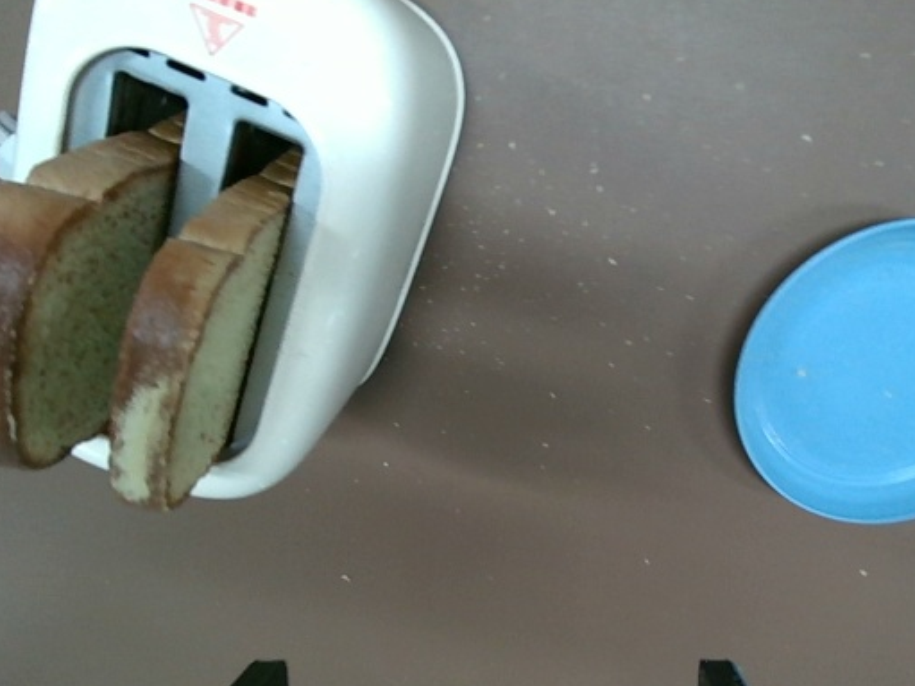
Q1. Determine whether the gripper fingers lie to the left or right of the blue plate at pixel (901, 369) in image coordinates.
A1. Left.

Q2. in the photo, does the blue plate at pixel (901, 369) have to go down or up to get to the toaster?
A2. Up.

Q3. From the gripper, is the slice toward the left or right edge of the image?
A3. Left.

